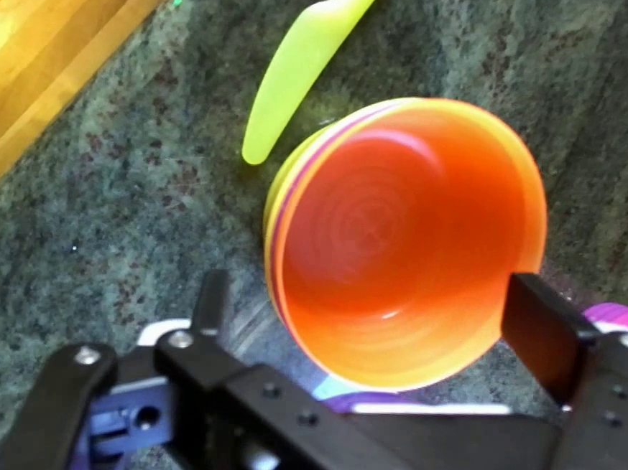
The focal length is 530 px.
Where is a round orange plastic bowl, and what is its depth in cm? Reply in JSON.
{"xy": [408, 215], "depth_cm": 26.5}
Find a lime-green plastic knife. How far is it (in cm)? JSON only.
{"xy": [322, 27], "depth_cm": 23.1}
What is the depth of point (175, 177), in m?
0.236
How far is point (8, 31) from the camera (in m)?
0.995
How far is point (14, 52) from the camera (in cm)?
100.8
